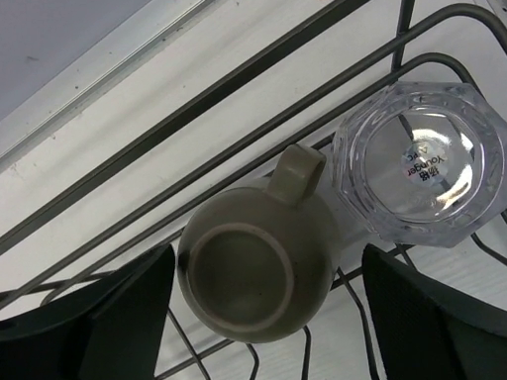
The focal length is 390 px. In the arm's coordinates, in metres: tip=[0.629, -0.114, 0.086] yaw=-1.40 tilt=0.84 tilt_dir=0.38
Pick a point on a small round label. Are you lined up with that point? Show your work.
Small round label: at (427, 171)
Spot straight below the gripper: (265, 237)
Gap right in the picture ≈ 0.053 m
Gap up in the picture ≈ 0.025 m
Picture right, in the arm's axes = (cos(yaw), sin(yaw)) = (cos(-1.40), sin(-1.40)) = (0.170, -0.985)
Picture up, in the arm's axes = (-sin(yaw), cos(yaw)) = (0.985, 0.170)
Move = gap right × picture right + gap up × picture up = 0.053 × (0.170, -0.985) + 0.025 × (0.985, 0.170) = (0.034, -0.048) m
Goal = tip + move = (0.629, -0.114) + (0.034, -0.048) = (0.663, -0.162) m
Distance to move = √(0.034² + (-0.048)²) = 0.059 m
Lined up (within 0.02 m)? 0.059 ≥ 0.02, so no
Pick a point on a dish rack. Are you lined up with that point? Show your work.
Dish rack: at (242, 76)
Spot straight below the gripper: (265, 237)
Gap right in the picture ≈ 0.003 m
Gap up in the picture ≈ 0.051 m
Picture right, in the arm's axes = (cos(yaw), sin(yaw)) = (cos(-1.40), sin(-1.40)) = (0.170, -0.985)
Picture up, in the arm's axes = (-sin(yaw), cos(yaw)) = (0.985, 0.170)
Move = gap right × picture right + gap up × picture up = 0.003 × (0.170, -0.985) + 0.051 × (0.985, 0.170) = (0.051, 0.006) m
Goal = tip + move = (0.629, -0.114) + (0.051, 0.006) = (0.680, -0.108) m
Distance to move = √(0.051² + 0.006²) = 0.051 m
Lined up (within 0.02 m)? 0.051 ≥ 0.02, so no
